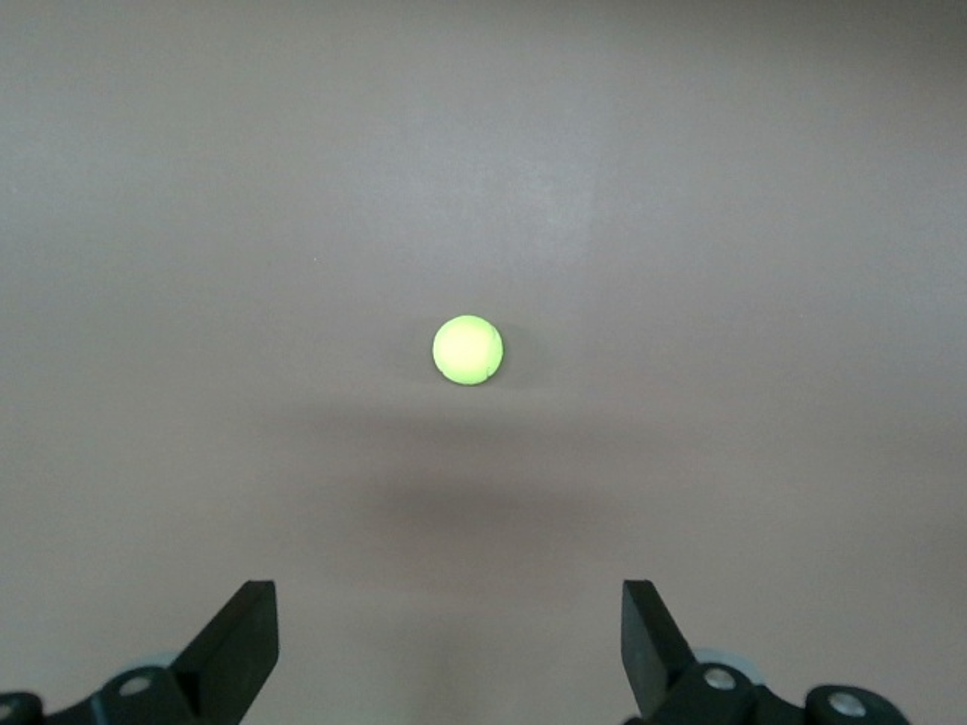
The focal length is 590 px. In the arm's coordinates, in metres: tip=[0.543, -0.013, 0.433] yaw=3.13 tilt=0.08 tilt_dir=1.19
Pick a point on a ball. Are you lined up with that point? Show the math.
Ball: pixel (467, 348)
Spot straight below the gripper: (489, 366)
Offset right in the picture: about -0.020 m
Offset up in the picture: about 0.019 m
Picture right, in the arm's axes = (cos(yaw), sin(yaw)) = (cos(3.13), sin(3.13)) = (-1.000, 0.012)
Picture up, in the arm's axes = (-sin(yaw), cos(yaw)) = (-0.012, -1.000)
Move = offset right * picture right + offset up * picture up = -0.020 * (-1.000, 0.012) + 0.019 * (-0.012, -1.000) = (0.020, -0.019) m
New position = tip + move = (0.543, -0.013) + (0.020, -0.019) = (0.563, -0.032) m
Length of the move = sqrt(0.020^2 + (-0.019)^2) = 0.028 m
Lined up (within 0.02 m)? 0.028 >= 0.02, so no
